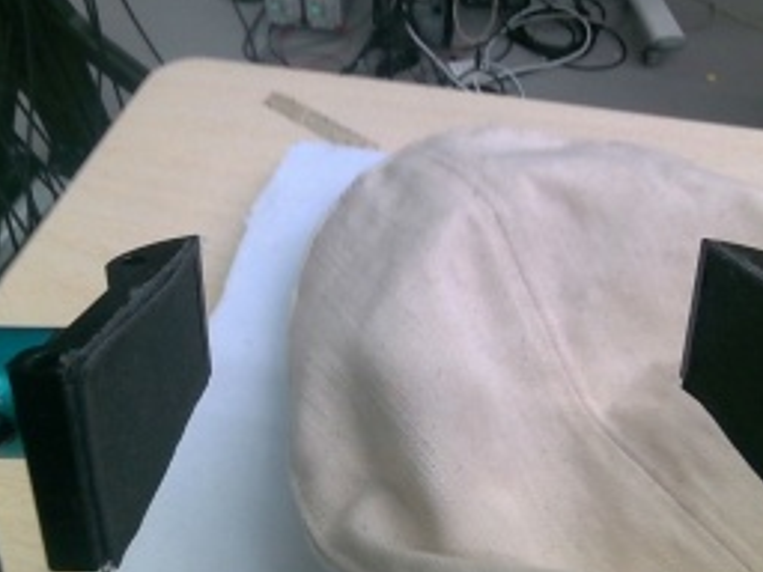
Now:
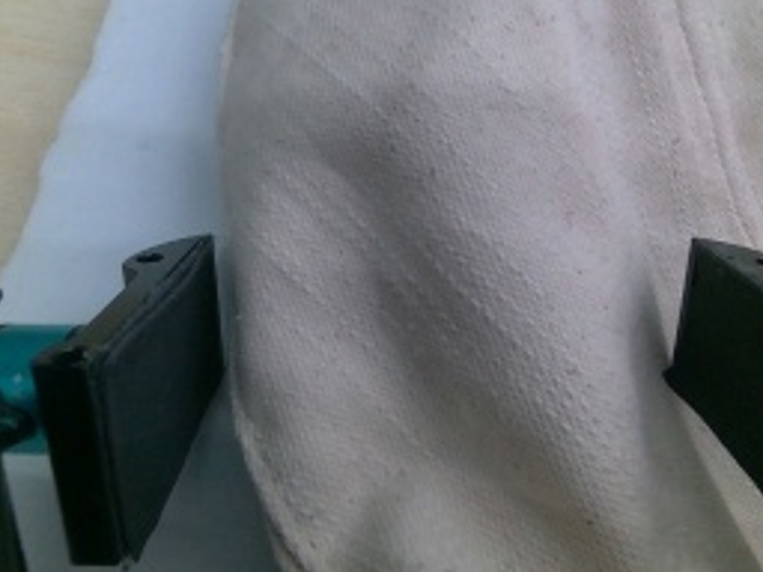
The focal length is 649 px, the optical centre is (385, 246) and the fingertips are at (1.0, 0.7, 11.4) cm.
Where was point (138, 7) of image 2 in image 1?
[249, 262]
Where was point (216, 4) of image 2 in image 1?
[291, 261]
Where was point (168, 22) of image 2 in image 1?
[266, 272]
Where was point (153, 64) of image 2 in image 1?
[256, 297]
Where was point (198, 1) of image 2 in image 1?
[282, 258]
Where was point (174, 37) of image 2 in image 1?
[268, 281]
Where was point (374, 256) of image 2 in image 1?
[354, 396]
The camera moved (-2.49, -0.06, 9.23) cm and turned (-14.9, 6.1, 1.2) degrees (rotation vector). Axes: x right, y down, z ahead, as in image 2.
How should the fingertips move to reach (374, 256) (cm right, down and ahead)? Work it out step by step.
In image 1: (354, 396)
Lens distortion: small
With the camera's turn undone = (354, 396) rotated by (14.9, -6.1, -1.2) degrees = (287, 226)
Shift in x = 287 − 374 = -87 px
Pixels from centre = 287 − 385 = -98 px
Depth = (focal length × move right − pixels from centre × move ahead) ÷ shift = (649 × (-2.49) − (-98) × 9.23) ÷ (-87) = (-1616.01 − (-904.54)) ÷ (-87) = -711.47 ÷ (-87) = 8.2 cm
Right of the camera = (x − centre x) × depth ÷ focal length = (374 − 385) × 8.2 ÷ 649 = -0.1 cm
Down from the camera = (y − centre y) × depth ÷ focal length = (256 − 246) × 8.2 ÷ 649 = 0.1 cm
From the fingertips = (right, down, depth) − fingertips = (-0.1, 0.1, 8.2) − (1.0, 0.7, 11.4) = (-1.1, -0.6, -3.2) cm
Between the fingers? maybe
